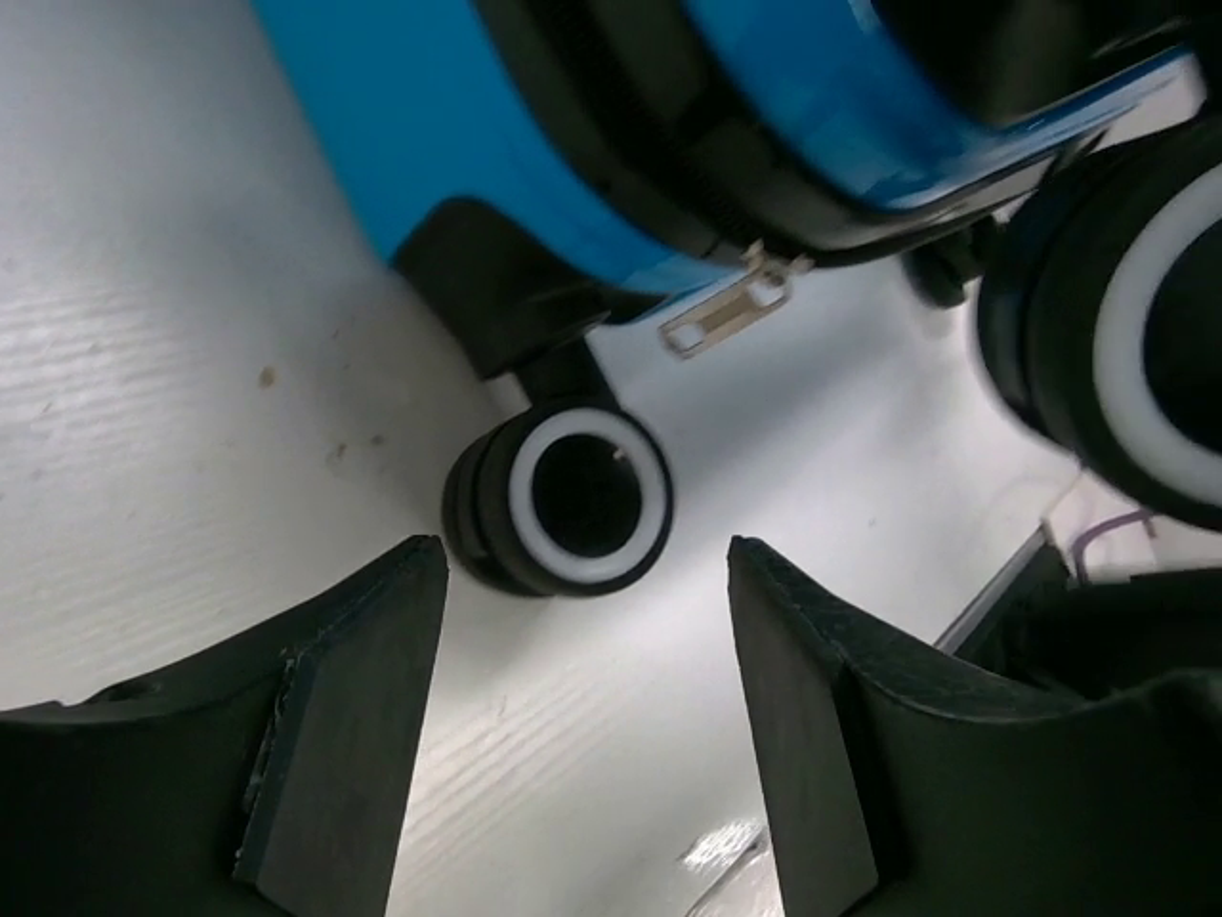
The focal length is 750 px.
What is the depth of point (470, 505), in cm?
20.9
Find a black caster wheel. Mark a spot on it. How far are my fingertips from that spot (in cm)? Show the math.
Where the fingertips would meet: at (587, 550), depth ~ 14.9 cm
Black caster wheel: at (564, 501), depth ~ 21.3 cm
Forward = object depth - fingertip depth = 21.3 - 14.9 = 6.4 cm
Right of the fingertips ~ -0.9 cm
Down from the fingertips ~ -0.7 cm
Total distance = sqrt(forward**2 + right**2 + down**2) = sqrt(6.4**2 + (-0.9)**2 + (-0.7)**2) = 6.5 cm
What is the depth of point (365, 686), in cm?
10.0
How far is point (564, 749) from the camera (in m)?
0.233
